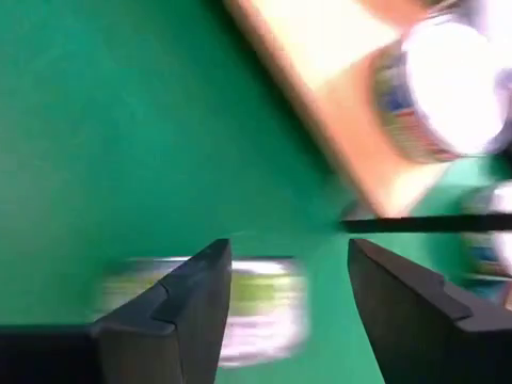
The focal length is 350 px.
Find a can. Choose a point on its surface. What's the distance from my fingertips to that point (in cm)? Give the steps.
Where the fingertips would meet: at (295, 251), depth ≈ 10.9 cm
Can: at (440, 94), depth ≈ 19.0 cm
Ahead = object depth − fingertip depth = 19.0 − 10.9 = 8.1 cm
Right of the fingertips ≈ 8.8 cm
Down from the fingertips ≈ -7.3 cm
Straight-line distance = √(ahead² + right² + down²) = √(8.1² + 8.8² + (-7.3)²) = 14.0 cm
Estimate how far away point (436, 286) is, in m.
0.072
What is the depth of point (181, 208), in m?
0.195
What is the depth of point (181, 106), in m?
0.203
